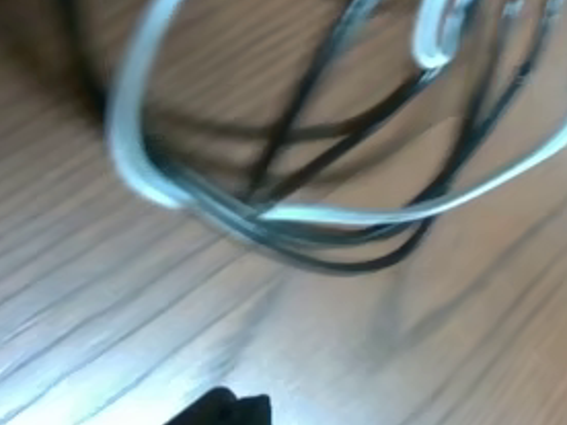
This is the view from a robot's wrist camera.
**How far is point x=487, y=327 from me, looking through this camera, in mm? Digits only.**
257

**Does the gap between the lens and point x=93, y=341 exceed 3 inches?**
Yes

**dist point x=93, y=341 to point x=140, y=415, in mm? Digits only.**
25

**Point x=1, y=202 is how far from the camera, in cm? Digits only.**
17.8

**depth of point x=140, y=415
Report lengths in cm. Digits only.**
19.7

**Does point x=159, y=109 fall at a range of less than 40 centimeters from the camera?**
Yes

